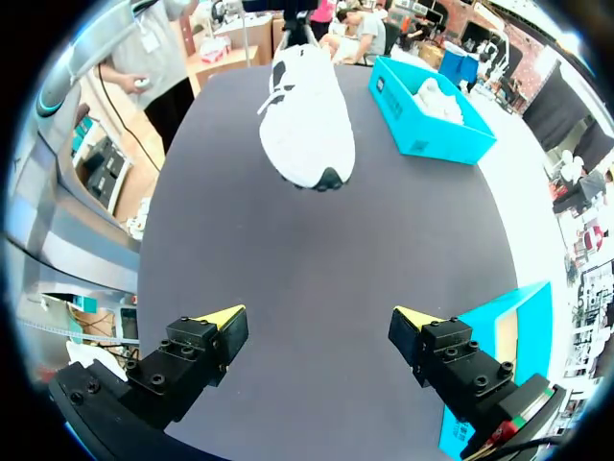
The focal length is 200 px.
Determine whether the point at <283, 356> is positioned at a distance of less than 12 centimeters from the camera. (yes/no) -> no
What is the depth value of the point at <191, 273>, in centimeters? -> 32.7 centimeters
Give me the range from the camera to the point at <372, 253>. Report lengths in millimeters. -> 368 millimeters
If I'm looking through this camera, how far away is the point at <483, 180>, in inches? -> 18.8 inches
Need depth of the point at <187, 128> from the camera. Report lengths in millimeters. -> 460 millimeters
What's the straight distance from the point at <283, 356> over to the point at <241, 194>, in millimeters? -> 321 millimeters
